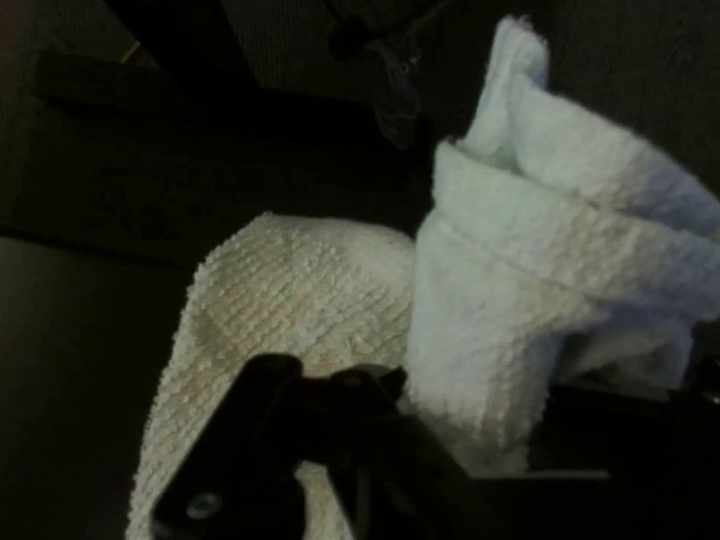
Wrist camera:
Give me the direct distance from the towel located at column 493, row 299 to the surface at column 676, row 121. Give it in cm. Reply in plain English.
Straight-line distance, the towel located at column 493, row 299 to the surface at column 676, row 121: 101.4 centimetres.
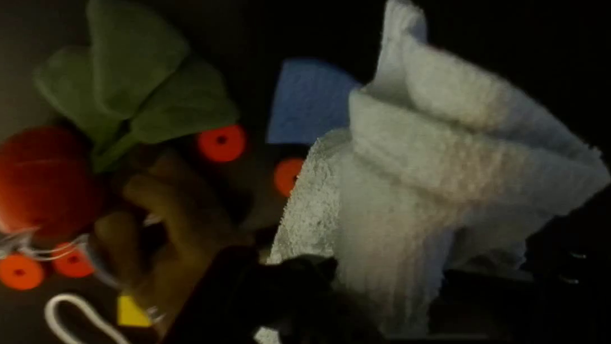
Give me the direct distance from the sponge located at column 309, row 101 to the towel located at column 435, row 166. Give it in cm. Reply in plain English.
Straight-line distance, the sponge located at column 309, row 101 to the towel located at column 435, row 166: 22.3 centimetres.
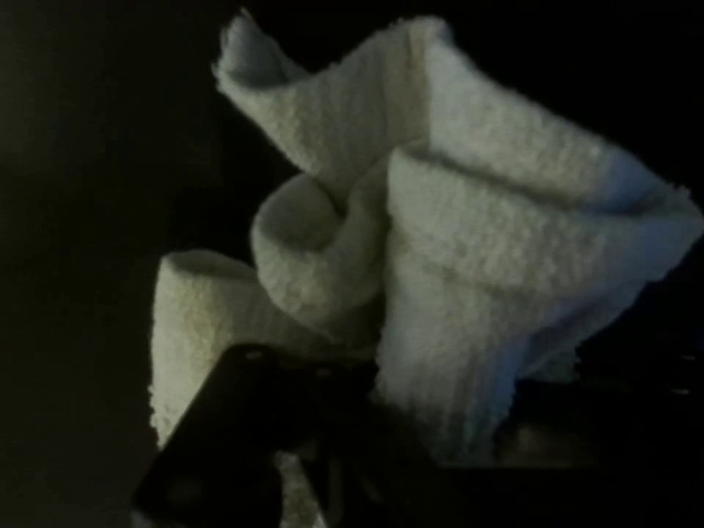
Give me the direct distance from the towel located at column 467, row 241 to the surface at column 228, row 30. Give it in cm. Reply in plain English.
Straight-line distance, the towel located at column 467, row 241 to the surface at column 228, row 30: 7.1 centimetres.
